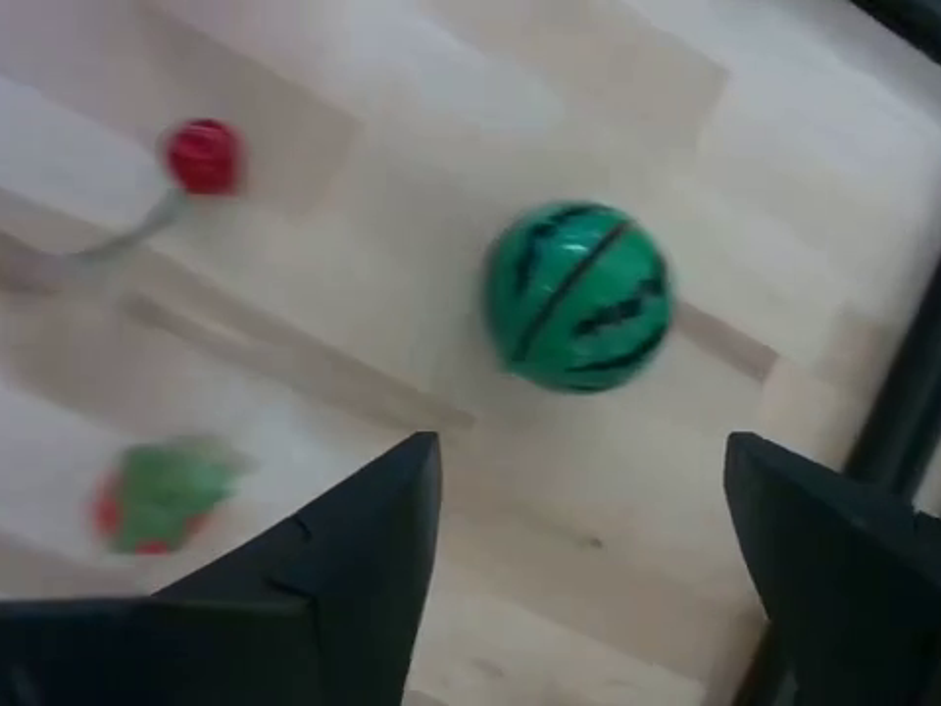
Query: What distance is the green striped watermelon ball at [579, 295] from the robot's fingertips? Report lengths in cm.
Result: 8.0
